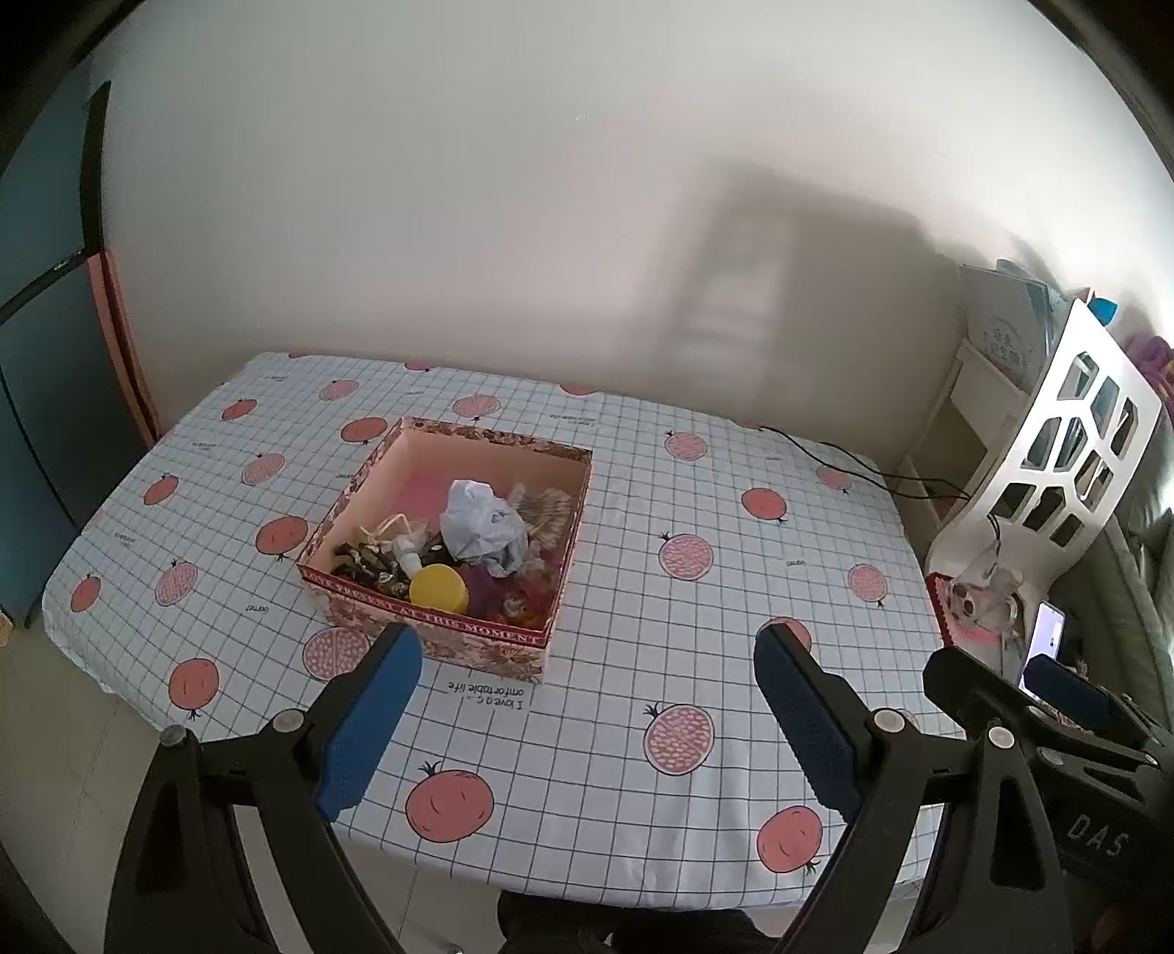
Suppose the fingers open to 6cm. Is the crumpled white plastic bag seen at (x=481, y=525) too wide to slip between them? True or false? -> True
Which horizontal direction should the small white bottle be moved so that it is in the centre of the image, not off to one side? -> Right
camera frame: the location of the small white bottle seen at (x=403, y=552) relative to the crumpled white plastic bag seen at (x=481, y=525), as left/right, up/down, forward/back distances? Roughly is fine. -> 7cm to the left, 2cm down and 2cm back
